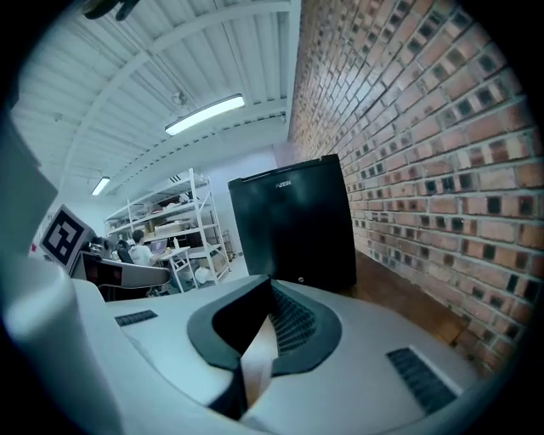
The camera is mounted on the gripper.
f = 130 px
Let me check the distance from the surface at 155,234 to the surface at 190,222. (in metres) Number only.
0.824
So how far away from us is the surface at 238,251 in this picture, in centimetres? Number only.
341.9
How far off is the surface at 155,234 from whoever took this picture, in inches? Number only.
80.6
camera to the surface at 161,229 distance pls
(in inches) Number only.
78.8
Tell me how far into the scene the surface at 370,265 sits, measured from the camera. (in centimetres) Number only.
48.2
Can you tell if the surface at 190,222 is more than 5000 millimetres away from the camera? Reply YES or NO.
NO
